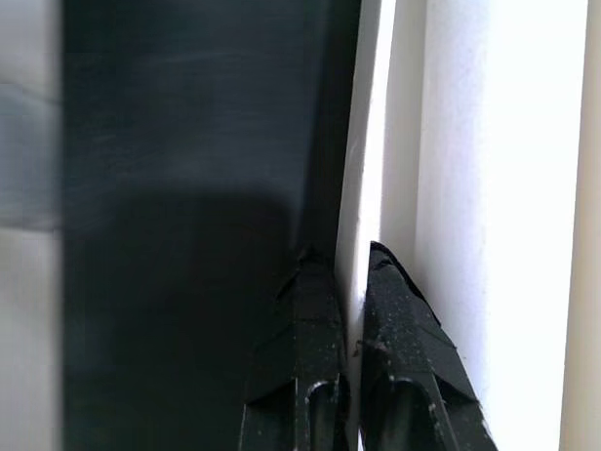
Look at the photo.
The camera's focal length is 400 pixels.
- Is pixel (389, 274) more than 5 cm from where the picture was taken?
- yep
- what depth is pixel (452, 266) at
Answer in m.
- About 0.083 m.
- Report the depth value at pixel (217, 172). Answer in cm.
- The camera is 11.5 cm from pixel (217, 172).
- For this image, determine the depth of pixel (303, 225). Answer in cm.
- I'd estimate 10.7 cm.
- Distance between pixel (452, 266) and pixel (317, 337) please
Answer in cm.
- I get 3.7 cm.
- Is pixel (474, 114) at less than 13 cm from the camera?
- yep
